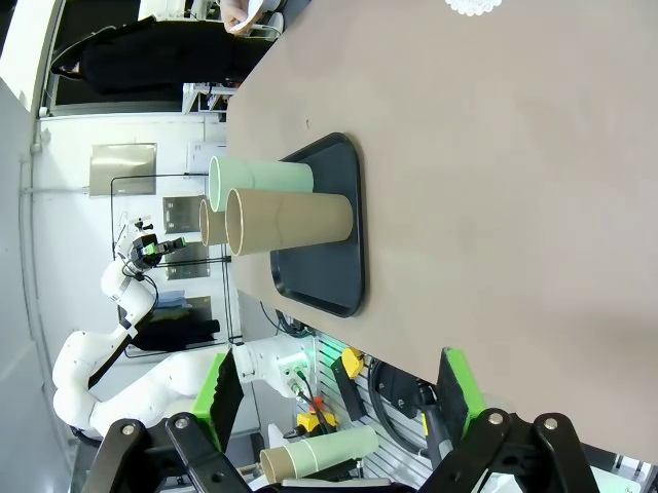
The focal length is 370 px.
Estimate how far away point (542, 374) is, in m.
0.269
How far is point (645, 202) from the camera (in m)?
0.186
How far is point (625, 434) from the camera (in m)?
0.195
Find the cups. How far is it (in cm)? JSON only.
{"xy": [293, 221], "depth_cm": 45.4}
